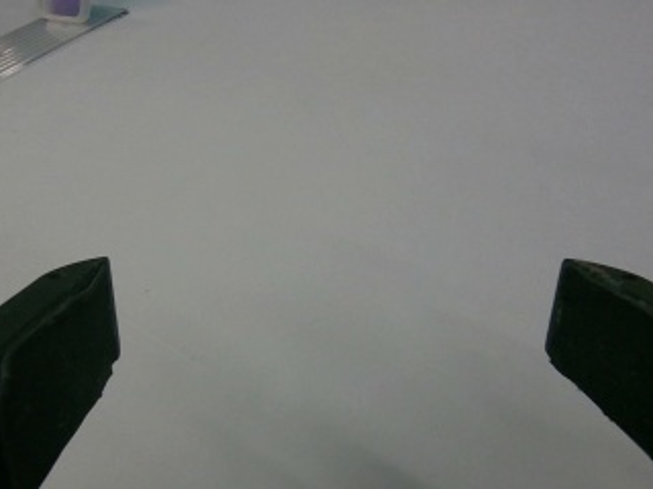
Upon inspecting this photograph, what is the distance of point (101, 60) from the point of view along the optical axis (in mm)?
359

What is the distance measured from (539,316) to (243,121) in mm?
195

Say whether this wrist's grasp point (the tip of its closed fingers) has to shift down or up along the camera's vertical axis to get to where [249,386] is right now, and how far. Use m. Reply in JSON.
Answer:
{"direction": "down", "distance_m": 0.043}

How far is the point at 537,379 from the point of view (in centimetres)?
14.9

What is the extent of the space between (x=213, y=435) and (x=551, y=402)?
0.108 metres

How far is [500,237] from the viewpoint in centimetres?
19.2

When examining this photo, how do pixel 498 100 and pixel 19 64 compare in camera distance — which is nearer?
pixel 498 100

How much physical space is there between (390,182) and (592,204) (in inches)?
3.44

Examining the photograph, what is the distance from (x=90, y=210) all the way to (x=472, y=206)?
0.191 metres

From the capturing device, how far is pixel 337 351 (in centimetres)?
16.0

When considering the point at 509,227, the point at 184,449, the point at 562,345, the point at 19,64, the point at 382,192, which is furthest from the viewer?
the point at 19,64

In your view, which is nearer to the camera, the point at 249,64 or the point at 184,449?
the point at 184,449

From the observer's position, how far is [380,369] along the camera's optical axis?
0.154m

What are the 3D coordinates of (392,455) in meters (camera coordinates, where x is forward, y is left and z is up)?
(0.135, -0.020, -0.063)

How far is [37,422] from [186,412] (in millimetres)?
93

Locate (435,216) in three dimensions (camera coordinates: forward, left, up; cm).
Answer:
(20.3, -4.8, 1.2)

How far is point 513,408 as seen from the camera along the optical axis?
143 mm

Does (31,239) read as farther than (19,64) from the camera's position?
No

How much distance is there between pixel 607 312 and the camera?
0.265 ft

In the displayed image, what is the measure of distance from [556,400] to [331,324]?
7.6 centimetres

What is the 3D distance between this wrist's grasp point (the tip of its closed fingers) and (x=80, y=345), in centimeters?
6.0

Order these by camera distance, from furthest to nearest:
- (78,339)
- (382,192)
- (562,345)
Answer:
1. (382,192)
2. (562,345)
3. (78,339)

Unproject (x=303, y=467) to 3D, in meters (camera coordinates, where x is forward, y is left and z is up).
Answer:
(0.133, 0.007, -0.067)

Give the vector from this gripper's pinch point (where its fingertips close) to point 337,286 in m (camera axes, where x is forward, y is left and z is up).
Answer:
(0.067, -0.004, -0.010)

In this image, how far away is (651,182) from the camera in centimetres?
20.8

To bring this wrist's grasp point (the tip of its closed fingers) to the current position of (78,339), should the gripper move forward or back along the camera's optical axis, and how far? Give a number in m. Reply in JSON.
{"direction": "back", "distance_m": 0.043}

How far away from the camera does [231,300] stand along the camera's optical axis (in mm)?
178
